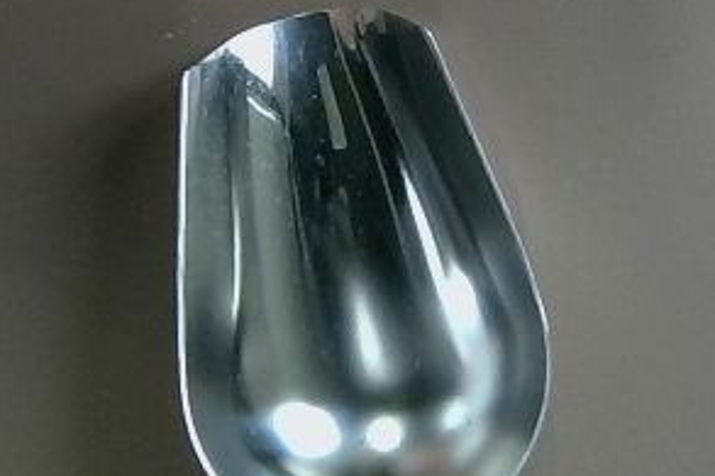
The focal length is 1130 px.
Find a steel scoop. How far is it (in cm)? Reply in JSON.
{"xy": [362, 318], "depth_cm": 31.4}
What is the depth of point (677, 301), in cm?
34.3
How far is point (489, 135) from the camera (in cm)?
33.7
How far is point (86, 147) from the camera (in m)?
0.332
